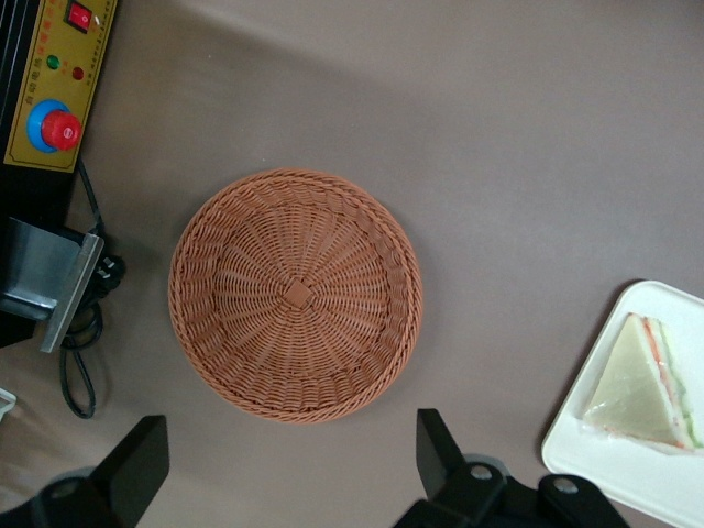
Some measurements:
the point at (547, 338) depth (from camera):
52 cm.
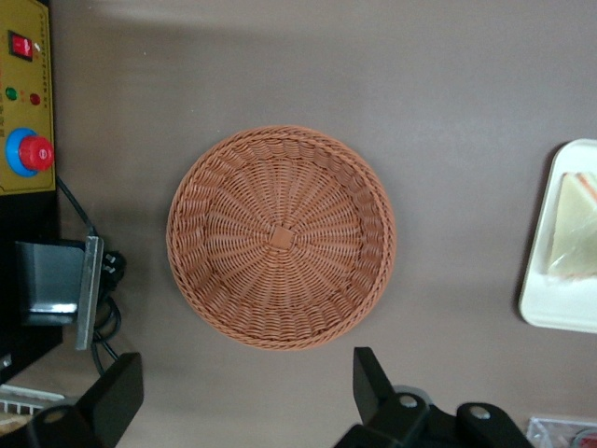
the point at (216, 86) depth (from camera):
48 cm.
